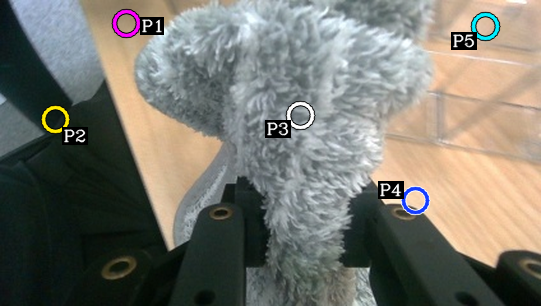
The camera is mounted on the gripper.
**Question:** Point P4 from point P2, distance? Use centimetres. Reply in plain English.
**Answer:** The 3D distance between point P4 and point P2 comes to 48.3 centimetres.

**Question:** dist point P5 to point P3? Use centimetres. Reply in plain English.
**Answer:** The distance of point P5 from point P3 is about 25.1 centimetres.

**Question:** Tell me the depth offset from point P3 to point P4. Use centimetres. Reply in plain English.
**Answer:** From the viewpoint, point P4 is farther than point P3 by approximately 10.4 centimetres.

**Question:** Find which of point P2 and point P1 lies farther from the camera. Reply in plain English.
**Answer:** Comparing point P1 and point P2, the more distant object is point P2.

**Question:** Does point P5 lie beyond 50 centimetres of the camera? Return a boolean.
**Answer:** false

